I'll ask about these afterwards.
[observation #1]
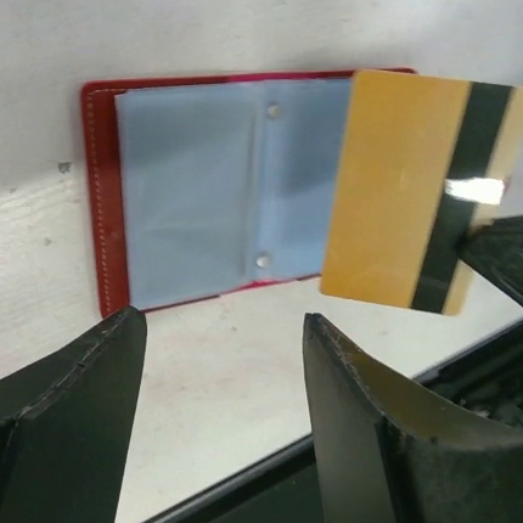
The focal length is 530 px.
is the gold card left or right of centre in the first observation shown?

Right

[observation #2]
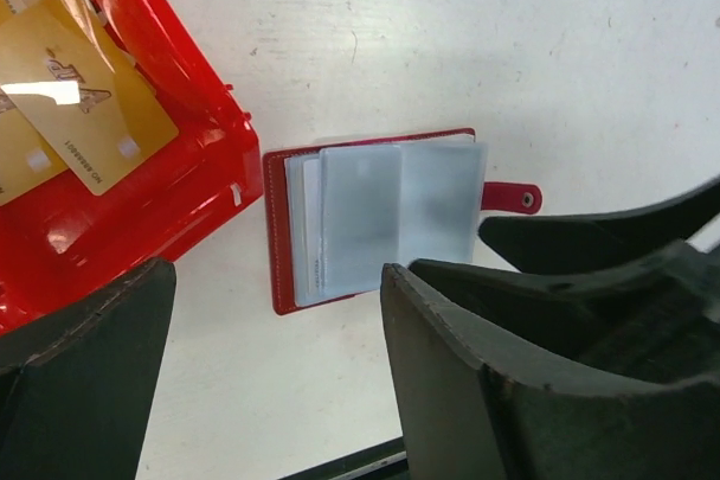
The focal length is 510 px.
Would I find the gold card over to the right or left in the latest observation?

Left

